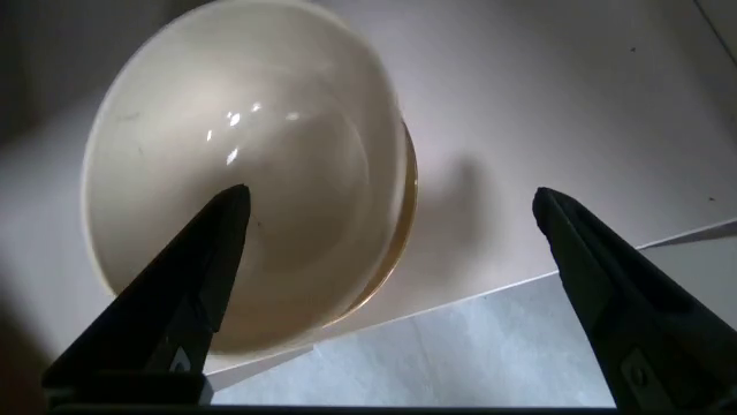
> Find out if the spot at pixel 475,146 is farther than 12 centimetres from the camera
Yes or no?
Yes
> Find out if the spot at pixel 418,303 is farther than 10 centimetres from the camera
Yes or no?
Yes
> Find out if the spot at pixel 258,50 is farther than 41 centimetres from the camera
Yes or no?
No
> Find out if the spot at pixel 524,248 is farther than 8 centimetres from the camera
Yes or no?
Yes
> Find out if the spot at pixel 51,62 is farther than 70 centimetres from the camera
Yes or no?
No
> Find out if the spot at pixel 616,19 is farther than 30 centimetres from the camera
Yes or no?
No
